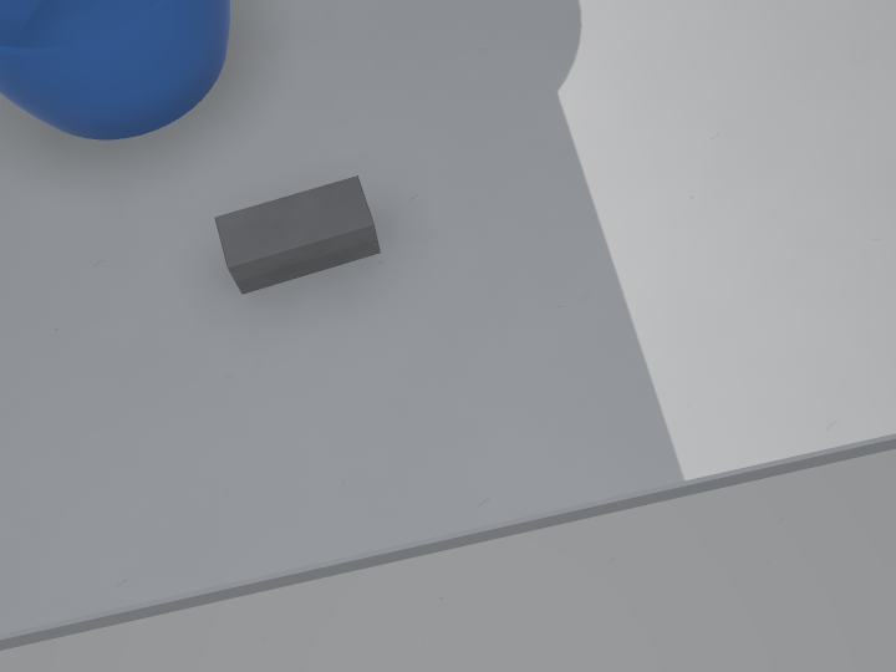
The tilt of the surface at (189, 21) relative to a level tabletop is 86 deg.
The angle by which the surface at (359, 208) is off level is 0 deg.
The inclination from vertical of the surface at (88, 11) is 90 deg.
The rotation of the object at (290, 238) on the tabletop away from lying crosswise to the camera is 18 deg.
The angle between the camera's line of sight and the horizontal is 67 deg.
